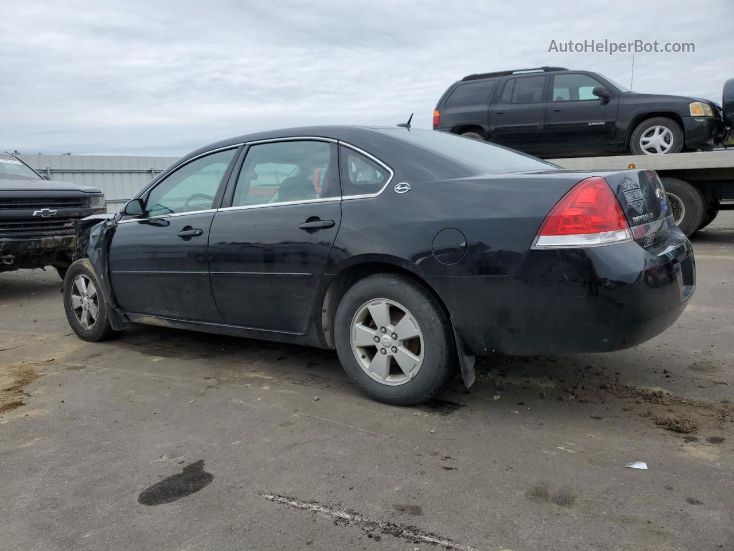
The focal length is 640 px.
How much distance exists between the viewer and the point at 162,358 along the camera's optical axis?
4.83 m

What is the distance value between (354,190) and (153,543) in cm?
209

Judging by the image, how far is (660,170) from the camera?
29.8 ft

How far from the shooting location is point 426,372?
132 inches

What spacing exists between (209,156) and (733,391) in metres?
3.64

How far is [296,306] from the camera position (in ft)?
12.6

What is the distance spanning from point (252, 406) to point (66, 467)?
40.6 inches

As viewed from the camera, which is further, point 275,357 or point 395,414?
point 275,357

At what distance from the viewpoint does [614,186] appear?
120 inches

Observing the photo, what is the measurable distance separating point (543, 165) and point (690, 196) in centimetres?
611

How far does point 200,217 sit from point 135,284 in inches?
35.6

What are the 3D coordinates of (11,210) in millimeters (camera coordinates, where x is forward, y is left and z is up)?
(7633, 4264, 780)

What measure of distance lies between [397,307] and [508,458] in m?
0.98

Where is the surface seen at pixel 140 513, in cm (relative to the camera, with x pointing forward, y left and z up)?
(255, 91, -95)

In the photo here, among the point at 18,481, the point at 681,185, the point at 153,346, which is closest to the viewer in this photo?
the point at 18,481

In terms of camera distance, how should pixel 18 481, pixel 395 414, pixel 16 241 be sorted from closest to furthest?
1. pixel 18 481
2. pixel 395 414
3. pixel 16 241

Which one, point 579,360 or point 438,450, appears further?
point 579,360

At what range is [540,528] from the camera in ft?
7.60

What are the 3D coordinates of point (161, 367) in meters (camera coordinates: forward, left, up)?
(4.60, 1.48, -0.66)

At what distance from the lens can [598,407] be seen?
346 centimetres

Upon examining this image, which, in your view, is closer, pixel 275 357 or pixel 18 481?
pixel 18 481

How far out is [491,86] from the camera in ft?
35.7

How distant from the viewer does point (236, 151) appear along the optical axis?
14.1ft
